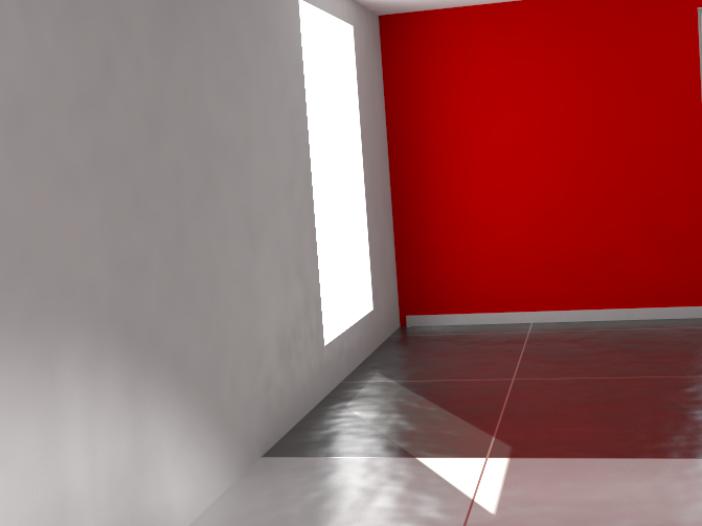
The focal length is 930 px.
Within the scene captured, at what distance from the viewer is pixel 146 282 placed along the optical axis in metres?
3.51

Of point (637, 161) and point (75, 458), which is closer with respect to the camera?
point (75, 458)

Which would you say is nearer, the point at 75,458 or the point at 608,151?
the point at 75,458

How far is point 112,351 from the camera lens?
128 inches

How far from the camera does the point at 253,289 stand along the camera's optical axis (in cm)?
458

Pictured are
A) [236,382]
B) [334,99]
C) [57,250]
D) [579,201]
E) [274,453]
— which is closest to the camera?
[57,250]

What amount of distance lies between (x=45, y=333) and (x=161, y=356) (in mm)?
780

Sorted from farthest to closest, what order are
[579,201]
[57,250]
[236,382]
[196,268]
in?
[579,201] > [236,382] > [196,268] > [57,250]

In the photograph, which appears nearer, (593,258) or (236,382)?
(236,382)

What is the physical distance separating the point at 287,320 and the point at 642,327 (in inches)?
127

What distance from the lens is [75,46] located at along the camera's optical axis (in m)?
3.09

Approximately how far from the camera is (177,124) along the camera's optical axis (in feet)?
12.5

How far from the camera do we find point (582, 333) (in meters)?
6.99

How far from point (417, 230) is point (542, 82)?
5.16ft

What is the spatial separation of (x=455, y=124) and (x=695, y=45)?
194cm

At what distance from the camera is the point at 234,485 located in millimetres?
4209

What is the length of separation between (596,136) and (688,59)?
0.90m

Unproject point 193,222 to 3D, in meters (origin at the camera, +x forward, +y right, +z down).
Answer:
(3.93, -0.66, -0.17)

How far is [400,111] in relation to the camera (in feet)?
25.0

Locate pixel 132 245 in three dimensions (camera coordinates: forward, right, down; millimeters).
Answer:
(3414, -797, -66)

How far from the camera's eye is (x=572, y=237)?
7.40 m

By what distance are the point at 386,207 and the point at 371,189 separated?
0.50 meters

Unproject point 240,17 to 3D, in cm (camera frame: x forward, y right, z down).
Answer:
(454, -55, -121)
